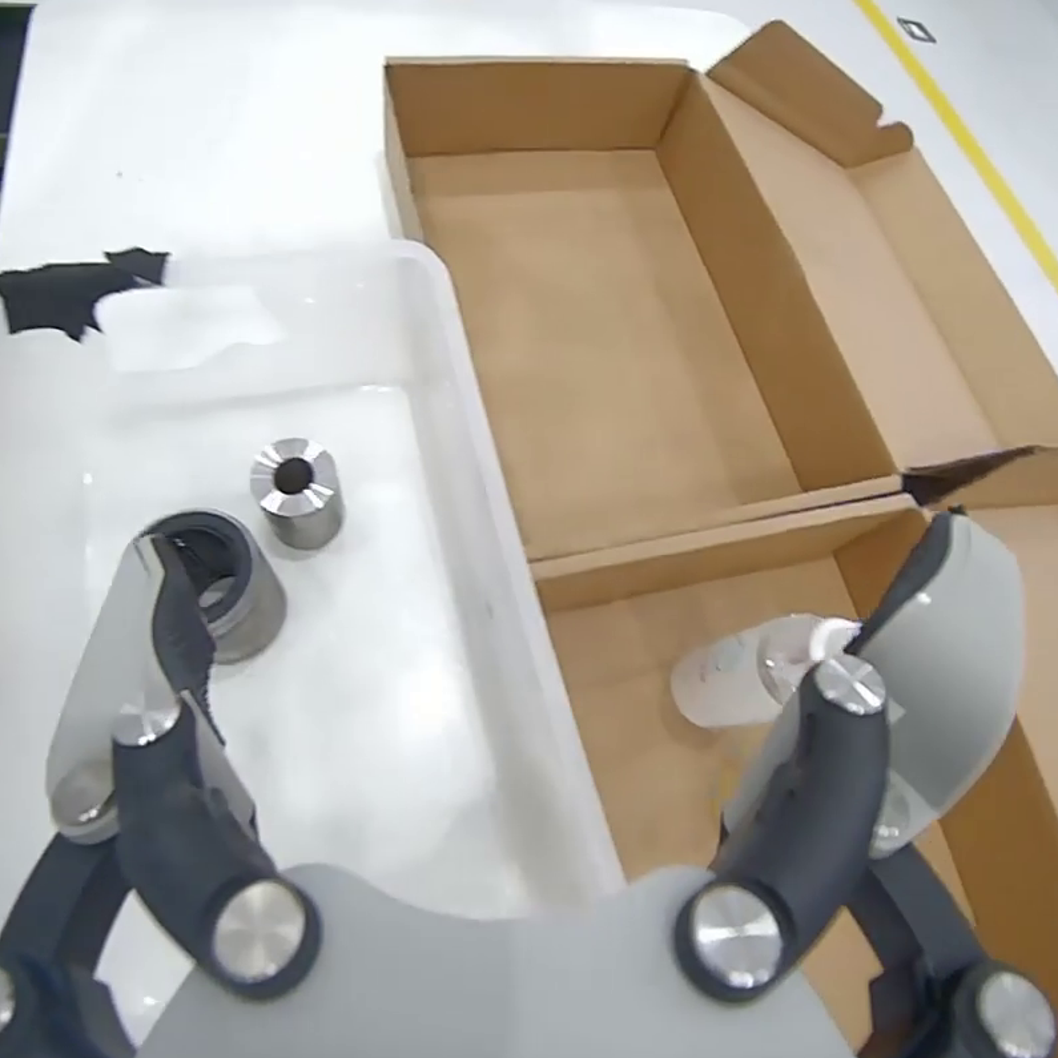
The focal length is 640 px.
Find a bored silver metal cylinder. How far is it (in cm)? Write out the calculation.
Pixel: (298, 495)
Edges: (259, 503), (338, 486)
Span in the image = √((338 - 259)² + (503 - 486)²) = 81 px
Physical span ≈ 3.4 cm
Distance from the camera = focal length · physical span / span in the image = 640 · 3.4 / 81 = 26.9 cm
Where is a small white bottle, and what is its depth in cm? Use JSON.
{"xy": [741, 671], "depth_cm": 25.7}
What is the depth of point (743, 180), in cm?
39.2
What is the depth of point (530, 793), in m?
0.256
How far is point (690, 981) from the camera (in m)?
0.054
